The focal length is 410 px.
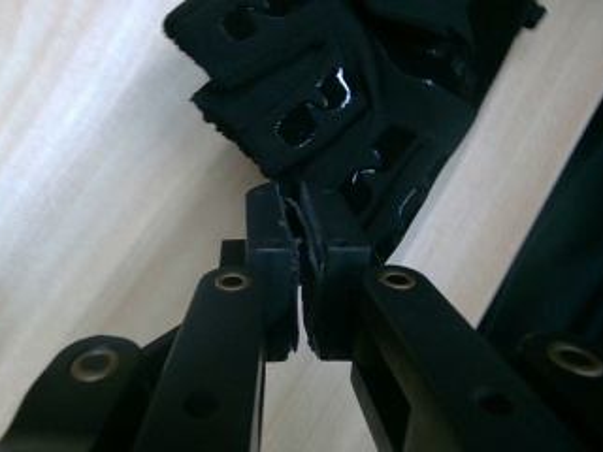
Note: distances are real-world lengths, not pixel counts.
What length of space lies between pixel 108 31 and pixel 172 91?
3.7 centimetres

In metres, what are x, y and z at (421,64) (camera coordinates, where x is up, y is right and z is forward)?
(0.053, 0.039, 0.139)

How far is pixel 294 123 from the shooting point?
0.115m

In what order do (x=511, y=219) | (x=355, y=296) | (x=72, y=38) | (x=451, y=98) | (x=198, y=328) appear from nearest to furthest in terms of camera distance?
(x=198, y=328) < (x=355, y=296) < (x=451, y=98) < (x=72, y=38) < (x=511, y=219)

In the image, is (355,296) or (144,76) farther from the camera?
(144,76)

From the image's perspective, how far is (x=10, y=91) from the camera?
0.156 meters

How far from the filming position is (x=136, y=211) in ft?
0.534

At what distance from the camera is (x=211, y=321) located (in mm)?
66

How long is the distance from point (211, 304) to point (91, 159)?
0.122 m

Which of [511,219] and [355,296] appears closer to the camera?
[355,296]

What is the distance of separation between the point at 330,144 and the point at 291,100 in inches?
0.67

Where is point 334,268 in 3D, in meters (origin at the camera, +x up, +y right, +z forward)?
(-0.009, 0.006, 0.085)

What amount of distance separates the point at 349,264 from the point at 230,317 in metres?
0.028

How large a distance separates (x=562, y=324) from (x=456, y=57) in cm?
14.8

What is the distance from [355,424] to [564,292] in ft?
0.411

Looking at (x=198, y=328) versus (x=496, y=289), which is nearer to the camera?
(x=198, y=328)

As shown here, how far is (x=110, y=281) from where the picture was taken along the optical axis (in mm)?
158

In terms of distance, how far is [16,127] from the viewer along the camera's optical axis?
15.5cm

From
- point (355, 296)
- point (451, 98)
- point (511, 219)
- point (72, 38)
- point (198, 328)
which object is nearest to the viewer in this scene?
point (198, 328)

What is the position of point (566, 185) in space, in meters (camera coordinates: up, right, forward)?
(0.021, 0.134, 0.222)

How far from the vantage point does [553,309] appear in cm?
21.3

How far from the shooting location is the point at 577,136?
21.3 centimetres

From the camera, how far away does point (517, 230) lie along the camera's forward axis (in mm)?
201
